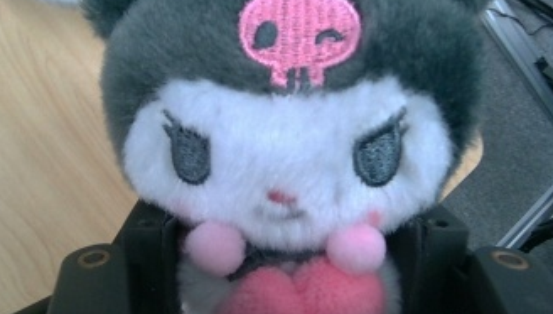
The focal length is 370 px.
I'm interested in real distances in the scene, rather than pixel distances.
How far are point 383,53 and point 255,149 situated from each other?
0.03m

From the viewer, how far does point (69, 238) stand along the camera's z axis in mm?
283

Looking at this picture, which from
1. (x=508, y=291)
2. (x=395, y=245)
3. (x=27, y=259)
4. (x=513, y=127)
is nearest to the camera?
(x=508, y=291)

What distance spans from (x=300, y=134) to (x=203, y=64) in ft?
0.07

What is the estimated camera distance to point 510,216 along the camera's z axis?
1066 millimetres

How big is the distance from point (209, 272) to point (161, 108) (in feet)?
0.11

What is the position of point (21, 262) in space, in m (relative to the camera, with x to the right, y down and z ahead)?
(-0.205, 0.085, 0.273)

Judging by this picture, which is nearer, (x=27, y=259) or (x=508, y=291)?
(x=508, y=291)

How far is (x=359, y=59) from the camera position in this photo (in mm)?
63

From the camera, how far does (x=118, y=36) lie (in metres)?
0.06

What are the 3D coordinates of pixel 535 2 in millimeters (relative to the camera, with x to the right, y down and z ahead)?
(720, -431, 1106)

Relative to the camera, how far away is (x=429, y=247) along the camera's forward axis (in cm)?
7.4

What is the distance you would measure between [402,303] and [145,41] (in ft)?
0.24

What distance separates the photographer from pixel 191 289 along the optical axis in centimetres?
7.4

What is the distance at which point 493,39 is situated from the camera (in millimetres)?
1061

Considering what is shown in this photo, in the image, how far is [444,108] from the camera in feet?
0.22

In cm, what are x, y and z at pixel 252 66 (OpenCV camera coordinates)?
(-0.4, -1.5, 6.2)

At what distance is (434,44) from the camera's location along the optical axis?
0.209 feet

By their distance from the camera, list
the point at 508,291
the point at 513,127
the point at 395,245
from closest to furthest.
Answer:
the point at 508,291 → the point at 395,245 → the point at 513,127

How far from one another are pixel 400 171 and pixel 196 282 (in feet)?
0.15

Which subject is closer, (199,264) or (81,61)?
(199,264)

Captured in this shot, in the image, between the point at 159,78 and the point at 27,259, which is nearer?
the point at 159,78

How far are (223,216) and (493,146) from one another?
3.790 feet
